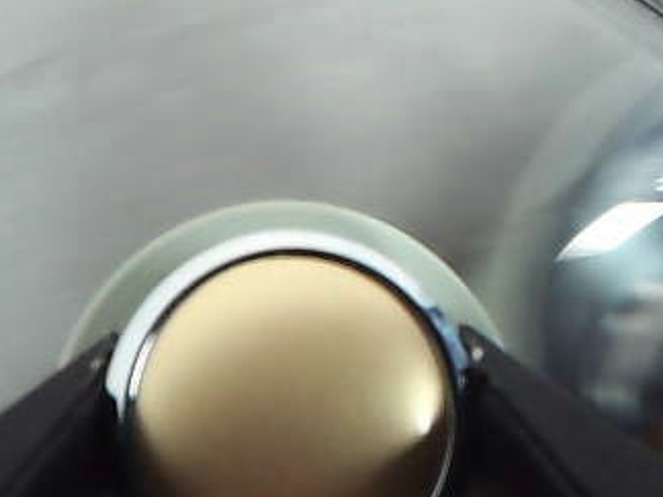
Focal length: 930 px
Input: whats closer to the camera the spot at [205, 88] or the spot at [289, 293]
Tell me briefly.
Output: The spot at [289, 293], it seems.
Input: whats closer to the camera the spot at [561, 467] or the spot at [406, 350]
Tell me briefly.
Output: The spot at [561, 467], it seems.
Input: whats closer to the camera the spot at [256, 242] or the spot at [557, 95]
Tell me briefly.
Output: The spot at [256, 242], it seems.
